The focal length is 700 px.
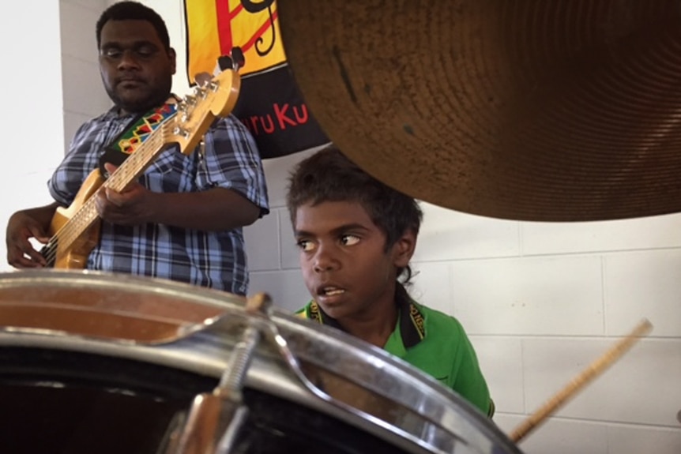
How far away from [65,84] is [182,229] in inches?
26.1

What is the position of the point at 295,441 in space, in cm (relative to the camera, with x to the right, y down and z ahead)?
(-2, 10, 32)

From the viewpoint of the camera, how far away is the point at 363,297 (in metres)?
0.98

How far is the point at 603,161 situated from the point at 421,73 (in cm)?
20

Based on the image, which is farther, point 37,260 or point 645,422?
point 37,260

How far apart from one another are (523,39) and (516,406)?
2.66 ft

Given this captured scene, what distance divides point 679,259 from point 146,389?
94 cm

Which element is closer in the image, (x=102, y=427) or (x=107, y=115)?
(x=102, y=427)

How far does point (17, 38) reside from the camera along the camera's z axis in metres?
1.80

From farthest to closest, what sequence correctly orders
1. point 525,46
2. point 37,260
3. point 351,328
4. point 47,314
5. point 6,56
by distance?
point 6,56 → point 37,260 → point 351,328 → point 525,46 → point 47,314

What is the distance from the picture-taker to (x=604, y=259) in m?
1.10

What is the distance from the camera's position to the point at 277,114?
1.39 m

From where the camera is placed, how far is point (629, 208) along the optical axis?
2.12 feet

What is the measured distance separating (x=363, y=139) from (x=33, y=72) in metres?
1.50

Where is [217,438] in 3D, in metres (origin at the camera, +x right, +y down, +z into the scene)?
(-0.05, 0.08, 0.27)

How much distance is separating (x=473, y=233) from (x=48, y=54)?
3.80 feet

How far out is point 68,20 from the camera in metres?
1.70

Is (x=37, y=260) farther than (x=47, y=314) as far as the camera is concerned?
Yes

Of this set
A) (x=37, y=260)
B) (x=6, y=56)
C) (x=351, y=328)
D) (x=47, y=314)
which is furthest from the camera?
(x=6, y=56)

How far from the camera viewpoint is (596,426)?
1104mm

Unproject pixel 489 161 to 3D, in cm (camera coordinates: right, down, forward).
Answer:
(12, -5, 58)

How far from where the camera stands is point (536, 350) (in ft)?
3.80

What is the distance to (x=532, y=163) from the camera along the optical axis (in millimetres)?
596
